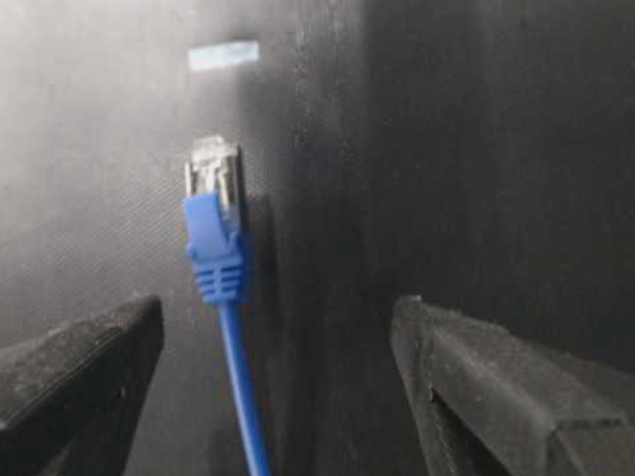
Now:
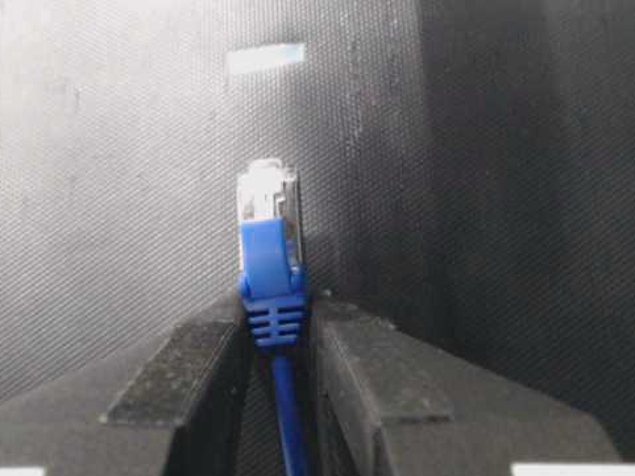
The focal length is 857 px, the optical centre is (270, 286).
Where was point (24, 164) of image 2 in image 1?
[5, 152]
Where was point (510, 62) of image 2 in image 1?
[441, 62]
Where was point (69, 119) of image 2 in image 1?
[44, 111]
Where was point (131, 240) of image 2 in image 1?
[103, 223]
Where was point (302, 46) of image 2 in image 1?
[256, 45]
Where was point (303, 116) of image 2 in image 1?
[256, 110]
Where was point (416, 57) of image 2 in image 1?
[358, 56]
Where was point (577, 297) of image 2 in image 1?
[493, 275]
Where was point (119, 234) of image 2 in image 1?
[92, 217]
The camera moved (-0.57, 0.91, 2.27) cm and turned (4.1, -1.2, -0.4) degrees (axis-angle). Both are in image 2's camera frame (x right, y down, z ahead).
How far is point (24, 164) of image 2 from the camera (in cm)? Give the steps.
In image 1: (5, 152)
Lens distortion: small
Corrected for the turn = (5, 152) rotated by (-4.1, 1.2, 0.4) degrees = (27, 213)
Parallax in y = 213 - 164 = 49 px
Pixels from centre = 213 - 286 = -73 px
Depth = (focal length * move down - pixels from centre * move ahead) / parallax = (857 * 0.91 - (-73) * 2.27) / 49 = (779.87 - (-165.71)) / 49 = 945.58 / 49 = 19.3 cm
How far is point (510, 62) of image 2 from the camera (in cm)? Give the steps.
In image 1: (441, 62)
Lens distortion: small
Corrected for the turn = (441, 62) rotated by (-4.1, 1.2, 0.4) degrees = (458, 127)
Parallax in y = 127 - 62 = 65 px
Pixels from centre = 127 - 286 = -159 px
Depth = (focal length * move down - pixels from centre * move ahead) / parallax = (857 * 0.91 - (-159) * 2.27) / 65 = (779.87 - (-360.93)) / 65 = 1140.8 / 65 = 17.6 cm
